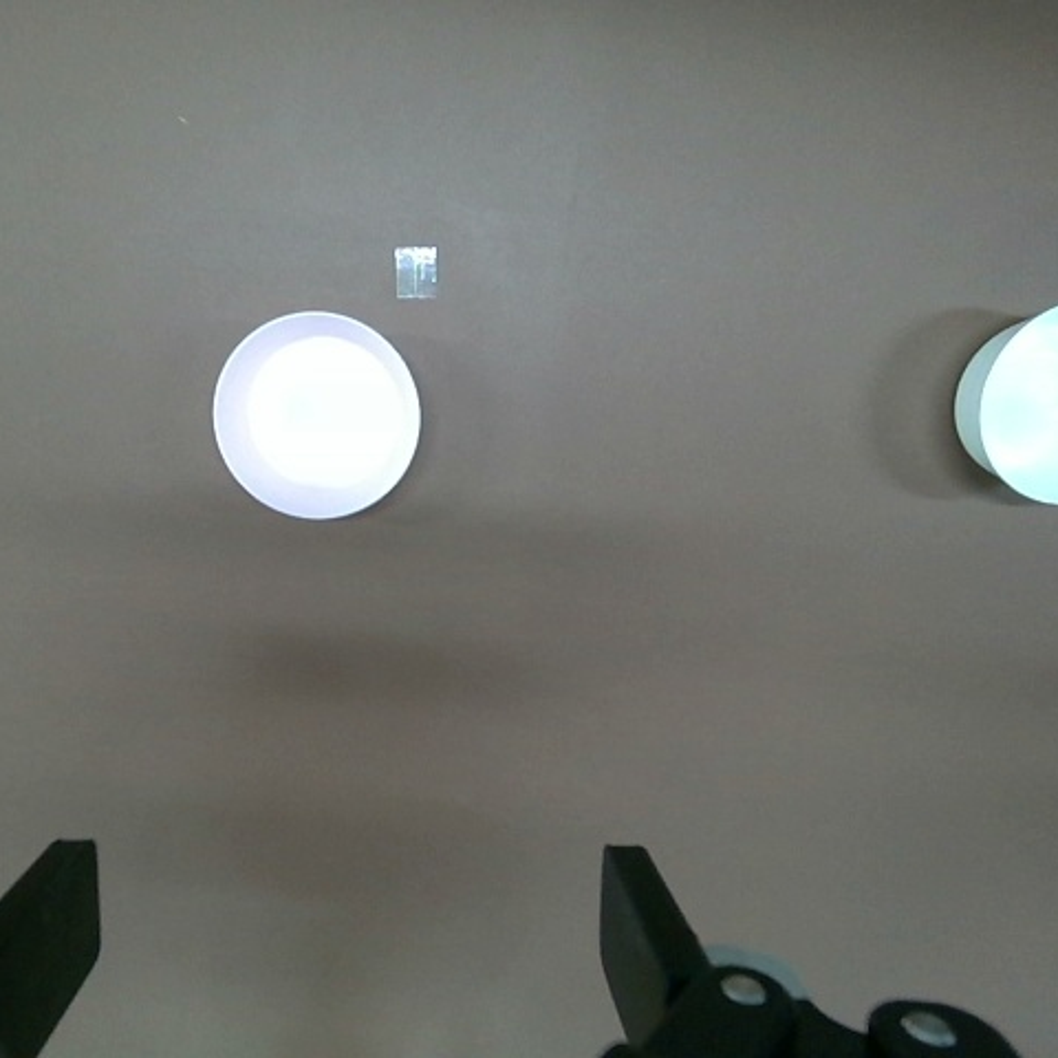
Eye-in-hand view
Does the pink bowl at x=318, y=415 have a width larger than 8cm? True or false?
true
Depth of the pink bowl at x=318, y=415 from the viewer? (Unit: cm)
53.8cm
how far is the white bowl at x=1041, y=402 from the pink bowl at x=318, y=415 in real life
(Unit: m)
0.443m
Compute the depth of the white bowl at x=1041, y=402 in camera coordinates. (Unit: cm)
51.6cm
